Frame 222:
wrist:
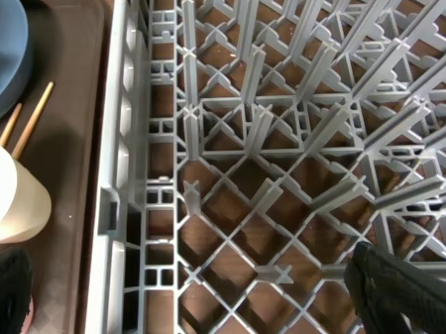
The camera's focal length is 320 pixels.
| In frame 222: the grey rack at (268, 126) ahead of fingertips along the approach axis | 15.6 cm |
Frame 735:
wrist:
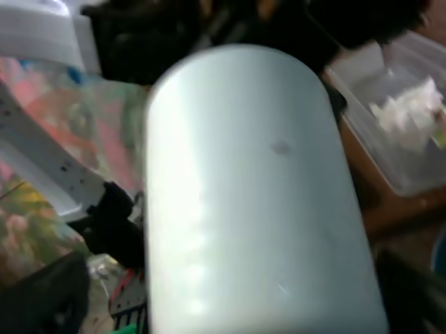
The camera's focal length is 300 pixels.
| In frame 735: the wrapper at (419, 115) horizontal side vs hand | right |
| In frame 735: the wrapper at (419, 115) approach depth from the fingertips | 33.3 cm |
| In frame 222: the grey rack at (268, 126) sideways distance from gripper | right 6.1 cm |
